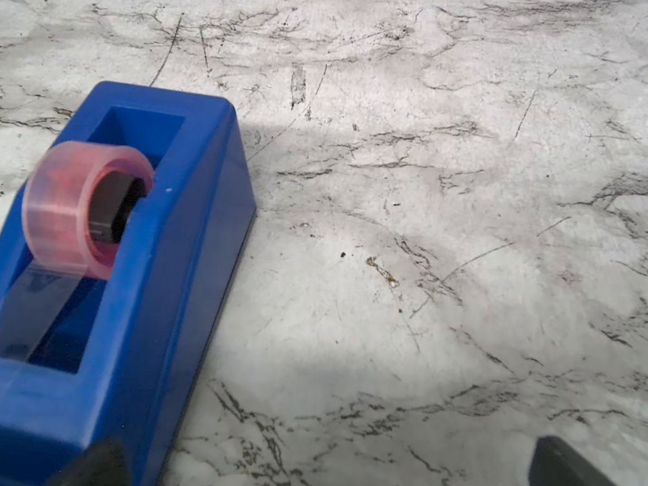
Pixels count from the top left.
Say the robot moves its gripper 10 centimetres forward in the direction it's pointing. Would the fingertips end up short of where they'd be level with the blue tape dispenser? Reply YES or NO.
NO
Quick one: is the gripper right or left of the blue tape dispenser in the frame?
right
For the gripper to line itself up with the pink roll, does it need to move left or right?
left
